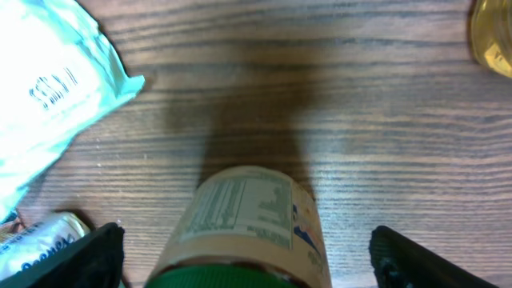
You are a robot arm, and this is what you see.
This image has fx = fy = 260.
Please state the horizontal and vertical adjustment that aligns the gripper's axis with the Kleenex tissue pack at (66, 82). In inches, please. left: 2.9 inches, then up: 2.0 inches
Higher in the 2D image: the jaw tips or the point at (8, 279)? the jaw tips
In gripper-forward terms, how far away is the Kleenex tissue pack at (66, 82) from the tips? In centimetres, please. 2.8 centimetres
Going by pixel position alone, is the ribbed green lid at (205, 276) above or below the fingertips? below
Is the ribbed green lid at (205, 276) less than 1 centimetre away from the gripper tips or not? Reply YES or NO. NO
